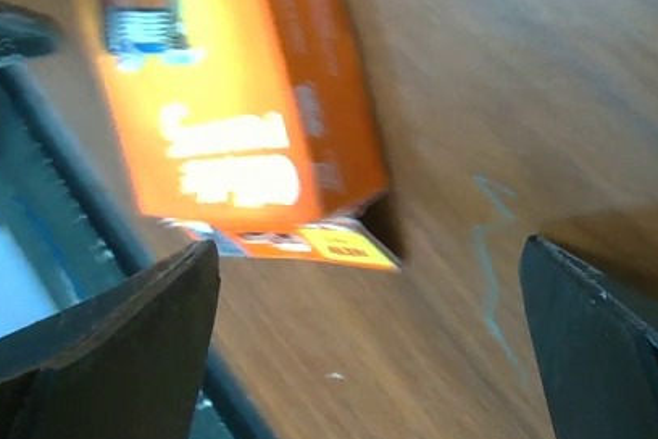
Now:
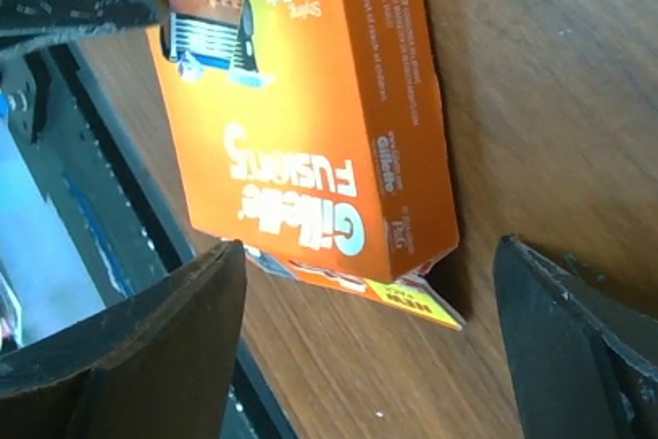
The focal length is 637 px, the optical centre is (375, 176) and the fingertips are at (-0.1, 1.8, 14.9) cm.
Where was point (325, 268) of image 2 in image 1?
[269, 232]
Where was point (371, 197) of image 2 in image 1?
[298, 143]
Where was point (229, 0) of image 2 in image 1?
out of view
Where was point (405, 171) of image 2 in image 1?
[327, 117]
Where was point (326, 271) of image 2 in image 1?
[271, 238]
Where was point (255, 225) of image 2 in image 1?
[195, 198]
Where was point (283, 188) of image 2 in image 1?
[220, 155]
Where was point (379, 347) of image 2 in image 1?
[329, 308]
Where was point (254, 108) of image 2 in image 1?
[188, 84]
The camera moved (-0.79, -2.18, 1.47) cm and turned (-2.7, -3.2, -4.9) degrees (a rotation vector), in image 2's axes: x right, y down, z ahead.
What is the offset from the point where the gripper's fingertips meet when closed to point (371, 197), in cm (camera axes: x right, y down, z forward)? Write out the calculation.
In image 1: (298, 143)
Lens distortion: small
Without the rotation = (298, 143) rotated by (2.7, 3.2, 4.9) degrees = (338, 108)
Disparity in y = 108 - 197 = -89 px
Pixels from centre = 108 - 176 = -68 px
Depth = (focal length × move down - pixels from centre × move ahead) / disparity = (637 × (-2.18) - (-68) × 1.47) / (-89) = (-1388.66 - (-99.96)) / (-89) = -1288.7 / (-89) = 14.5 cm
Right of the camera = (x - centre x) × depth / focal length = (371 - 375) × 14.5 / 637 = -0.1 cm
Down from the camera = (y - centre y) × depth / focal length = (197 - 176) × 14.5 / 637 = 0.5 cm
From the fingertips = (right, down, depth) - fingertips = (-0.1, 0.5, 14.5) - (-0.1, 1.8, 14.9) = (0.0, -1.3, -0.4) cm
Between the fingers? maybe
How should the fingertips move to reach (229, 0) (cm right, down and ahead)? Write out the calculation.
In image 1: out of view, so can't triangulate
Depth by eye ≈ 16.6 cm
Right of the camera = (x - centre x) × depth / focal length = (229 - 375) × 16.6 / 637 = -3.8 cm
Down from the camera = (y - centre y) × depth / focal length = (0 - 176) × 16.6 / 637 = -4.6 cm
From the fingertips = (right, down, depth) - fingertips = (-3.8, -4.6, 16.6) - (-0.1, 1.8, 14.9) = (-3.7, -6.4, 1.7) cm
Between the fingers? no
